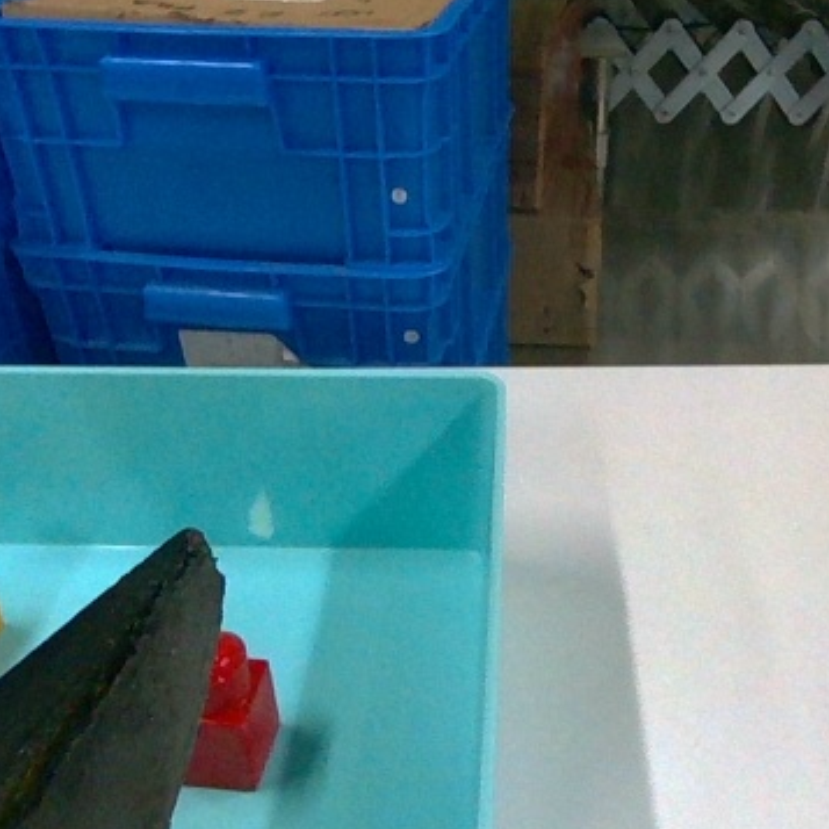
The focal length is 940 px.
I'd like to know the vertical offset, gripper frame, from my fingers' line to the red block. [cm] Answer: Should be 21.2 centimeters down.
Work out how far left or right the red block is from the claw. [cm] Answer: Probably 10.9 centimeters to the left.
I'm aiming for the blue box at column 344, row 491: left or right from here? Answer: Going by the photo, left.
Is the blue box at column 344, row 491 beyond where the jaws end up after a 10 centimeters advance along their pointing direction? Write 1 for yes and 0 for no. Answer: 1
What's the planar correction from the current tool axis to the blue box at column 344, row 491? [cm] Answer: The gripper should go 9.5 centimeters to the left and 21.4 centimeters down.
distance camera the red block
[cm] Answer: It's about 33.0 centimeters away.
